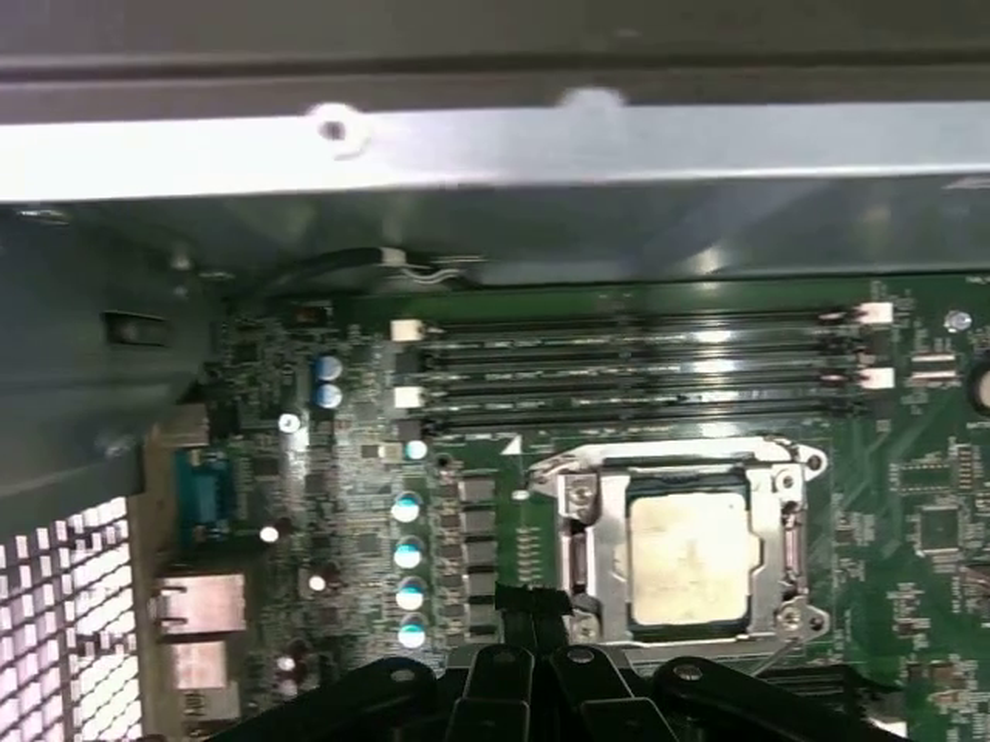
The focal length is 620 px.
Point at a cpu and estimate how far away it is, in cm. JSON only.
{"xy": [693, 557], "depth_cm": 20.4}
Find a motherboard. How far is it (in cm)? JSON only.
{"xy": [958, 510], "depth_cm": 21.5}
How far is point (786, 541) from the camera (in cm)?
20.8
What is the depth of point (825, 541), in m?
0.214
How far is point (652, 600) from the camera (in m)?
0.204
